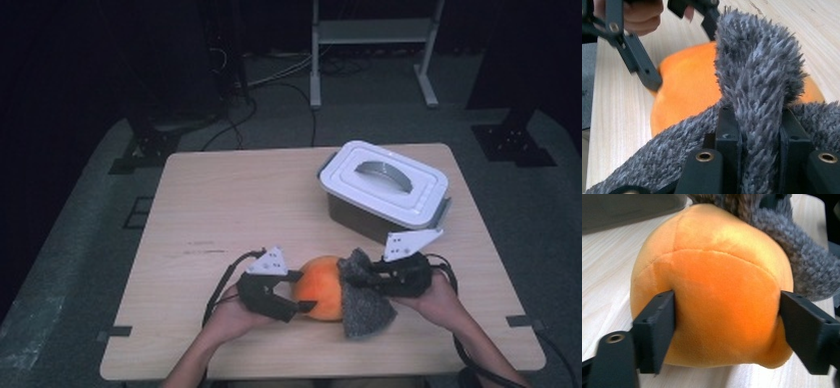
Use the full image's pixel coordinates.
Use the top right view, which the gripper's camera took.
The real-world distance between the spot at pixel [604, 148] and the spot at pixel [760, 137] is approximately 200 millimetres.
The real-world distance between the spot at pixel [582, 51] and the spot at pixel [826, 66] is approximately 1688 millimetres.
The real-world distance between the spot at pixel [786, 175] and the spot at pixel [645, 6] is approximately 196 millimetres.
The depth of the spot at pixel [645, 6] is 212 millimetres.
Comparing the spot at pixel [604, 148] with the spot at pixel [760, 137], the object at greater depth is the spot at pixel [604, 148].
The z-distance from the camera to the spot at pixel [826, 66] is 265 millimetres.
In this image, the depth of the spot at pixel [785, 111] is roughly 91 millimetres.
